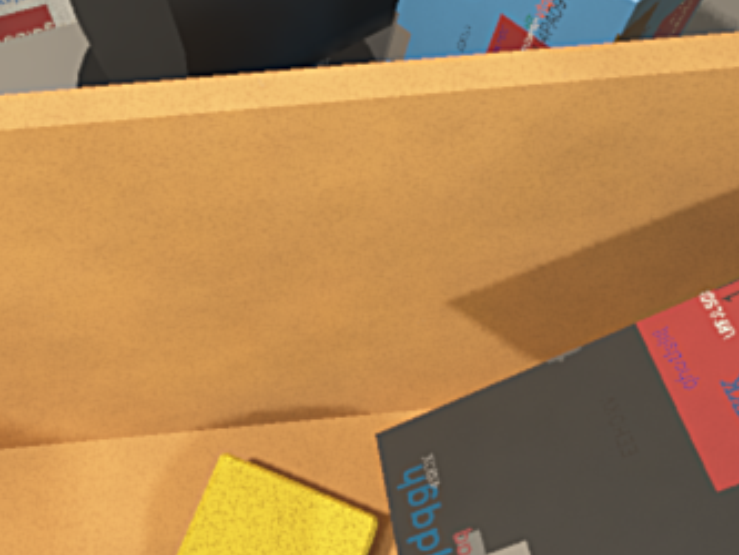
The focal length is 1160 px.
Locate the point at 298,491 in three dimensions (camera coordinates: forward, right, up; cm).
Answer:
(43.0, -2.6, -7.8)

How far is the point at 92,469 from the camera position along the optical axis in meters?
0.453

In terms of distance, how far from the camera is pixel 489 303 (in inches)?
16.07

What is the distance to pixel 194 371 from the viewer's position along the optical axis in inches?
16.36

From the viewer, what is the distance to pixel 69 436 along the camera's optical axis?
17.72 inches

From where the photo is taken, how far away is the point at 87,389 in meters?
0.413

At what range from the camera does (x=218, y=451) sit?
1.528ft

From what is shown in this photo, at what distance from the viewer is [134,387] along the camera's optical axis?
41.9cm

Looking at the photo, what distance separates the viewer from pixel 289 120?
290mm

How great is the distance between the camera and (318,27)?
417 millimetres
